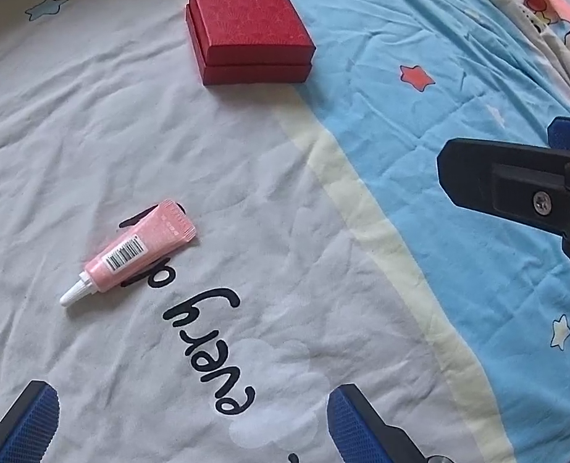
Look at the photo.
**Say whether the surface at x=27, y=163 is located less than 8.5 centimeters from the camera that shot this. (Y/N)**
N

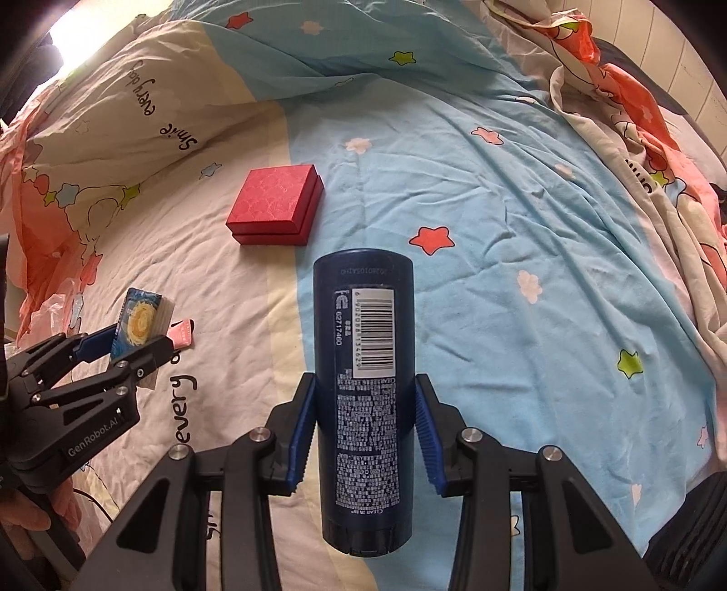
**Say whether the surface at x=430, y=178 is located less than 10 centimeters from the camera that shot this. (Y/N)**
N

